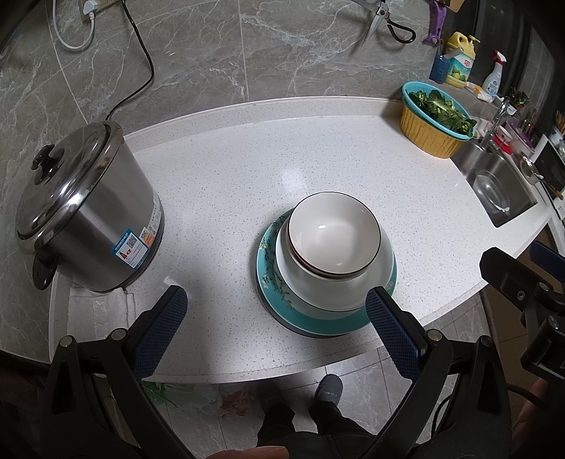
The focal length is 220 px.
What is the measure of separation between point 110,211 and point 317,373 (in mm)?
1153

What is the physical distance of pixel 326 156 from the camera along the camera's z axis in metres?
0.468

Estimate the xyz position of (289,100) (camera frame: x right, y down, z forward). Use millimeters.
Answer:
(33, -342, 507)

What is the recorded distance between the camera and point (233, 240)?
0.365 m

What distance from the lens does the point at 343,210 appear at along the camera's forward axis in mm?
286

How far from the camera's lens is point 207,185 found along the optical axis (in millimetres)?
431

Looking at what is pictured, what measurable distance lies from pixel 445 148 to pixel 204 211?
25.32 inches

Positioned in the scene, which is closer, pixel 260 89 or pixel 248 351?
pixel 248 351

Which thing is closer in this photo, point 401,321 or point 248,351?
point 401,321

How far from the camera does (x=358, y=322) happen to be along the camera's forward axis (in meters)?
0.263

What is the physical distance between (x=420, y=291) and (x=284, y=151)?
0.404 meters

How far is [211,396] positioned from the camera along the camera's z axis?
75.7cm

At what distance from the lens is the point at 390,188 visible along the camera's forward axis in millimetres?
420

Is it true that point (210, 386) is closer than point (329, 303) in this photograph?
No

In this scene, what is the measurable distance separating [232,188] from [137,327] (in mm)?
377

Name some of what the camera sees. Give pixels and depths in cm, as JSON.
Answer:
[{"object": "steel lidded cooker pot", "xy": [92, 211], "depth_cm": 19.9}, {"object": "teal floral plate", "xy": [279, 300], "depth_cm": 28.3}, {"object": "white folded cloth", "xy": [99, 311], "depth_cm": 28.6}, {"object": "white speckled stone countertop", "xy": [230, 169], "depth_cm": 45.3}, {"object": "yellow ribbed basket", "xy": [427, 135], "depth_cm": 44.9}]

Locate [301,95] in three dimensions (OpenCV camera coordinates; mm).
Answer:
(65, -359, 505)

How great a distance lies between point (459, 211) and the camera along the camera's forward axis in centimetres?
38.8
